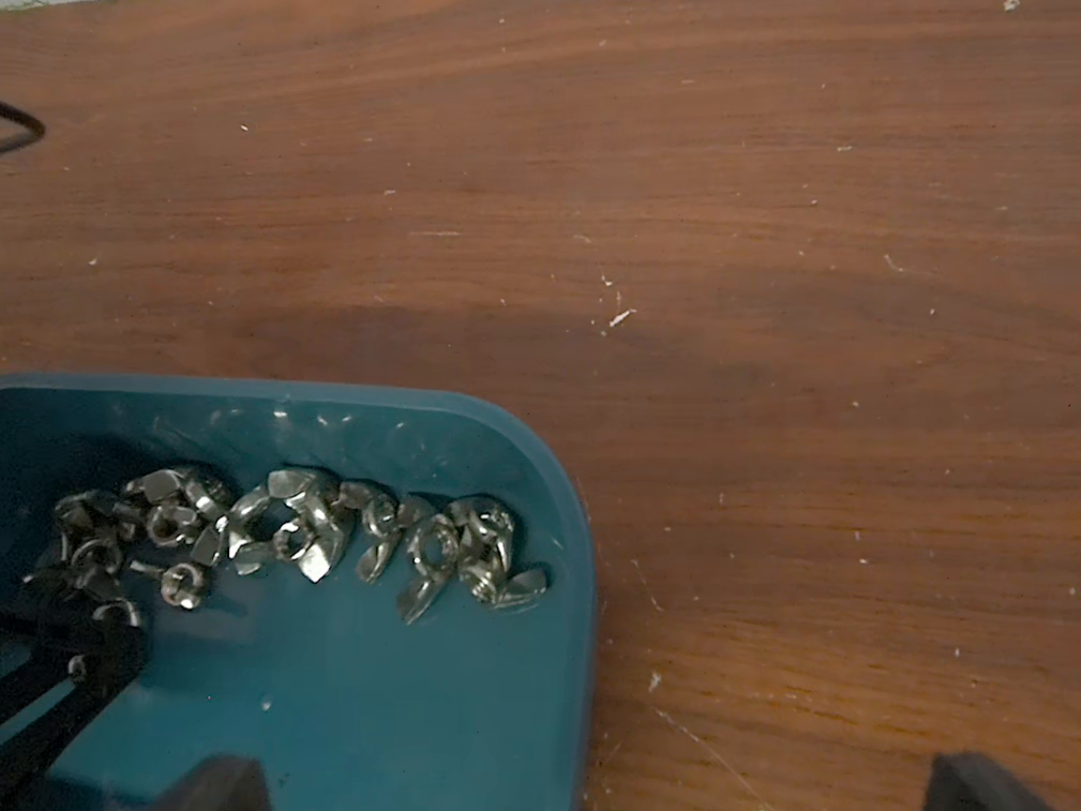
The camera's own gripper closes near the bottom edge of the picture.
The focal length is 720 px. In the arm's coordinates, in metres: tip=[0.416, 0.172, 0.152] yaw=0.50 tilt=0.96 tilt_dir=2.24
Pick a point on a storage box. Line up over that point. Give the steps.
Storage box: at (394, 747)
Where the gripper would land: (671, 795)
Error right in the image ≈ -0.085 m
Error up in the image ≈ 0.011 m
Image right, in the arm's axes = (cos(yaw), sin(yaw)) = (cos(0.50), sin(0.50)) = (0.878, 0.479)
Image up, in the arm's axes = (-sin(yaw), cos(yaw)) = (-0.479, 0.878)
Move = error right * image right + error up * image up = -0.085 * (0.878, 0.479) + 0.011 * (-0.479, 0.878) = (-0.080, -0.031) m
Goal = tip + move = (0.416, 0.172) + (-0.080, -0.031) = (0.336, 0.141) m
Distance to move = sqrt((-0.080)^2 + (-0.031)^2) = 0.086 m
Lined up before moving (within 0.02 m)? 0.086 >= 0.02, so no
